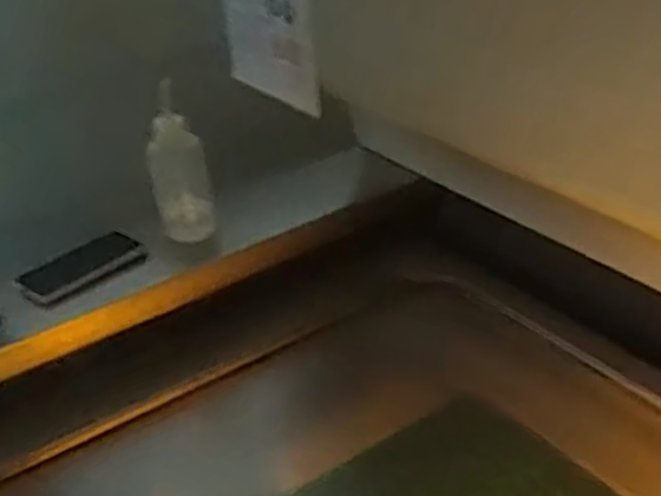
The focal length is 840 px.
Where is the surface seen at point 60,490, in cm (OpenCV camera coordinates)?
(-31.2, 28.3, 98.5)

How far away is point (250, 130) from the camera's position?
1.412m

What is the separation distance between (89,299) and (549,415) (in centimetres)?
62.1

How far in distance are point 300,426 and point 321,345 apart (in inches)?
4.62

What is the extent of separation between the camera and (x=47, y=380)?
101.4cm

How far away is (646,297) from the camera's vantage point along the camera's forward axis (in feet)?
3.548

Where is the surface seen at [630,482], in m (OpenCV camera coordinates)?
(0.382, 0.297, 1.031)

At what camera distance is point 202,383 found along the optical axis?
1.085m

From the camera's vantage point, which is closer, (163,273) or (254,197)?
(163,273)

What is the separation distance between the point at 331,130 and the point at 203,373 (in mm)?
510

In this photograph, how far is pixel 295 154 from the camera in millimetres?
1418

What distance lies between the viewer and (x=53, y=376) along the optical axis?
3.337ft

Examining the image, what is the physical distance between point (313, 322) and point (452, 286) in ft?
0.657

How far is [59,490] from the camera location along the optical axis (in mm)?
984

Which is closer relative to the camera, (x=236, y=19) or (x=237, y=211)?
(x=236, y=19)

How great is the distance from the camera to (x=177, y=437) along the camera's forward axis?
1094 millimetres

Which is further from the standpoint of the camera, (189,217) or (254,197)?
(254,197)

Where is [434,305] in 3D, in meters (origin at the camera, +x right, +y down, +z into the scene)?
(0.146, 0.081, 1.168)

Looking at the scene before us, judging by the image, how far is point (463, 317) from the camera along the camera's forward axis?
1.160m

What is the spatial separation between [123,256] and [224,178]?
34.6 centimetres

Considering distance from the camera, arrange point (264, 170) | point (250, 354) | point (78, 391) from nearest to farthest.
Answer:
point (78, 391) < point (250, 354) < point (264, 170)

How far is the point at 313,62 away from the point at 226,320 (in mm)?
350

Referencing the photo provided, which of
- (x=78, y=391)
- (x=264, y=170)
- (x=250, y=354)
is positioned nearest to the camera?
(x=78, y=391)
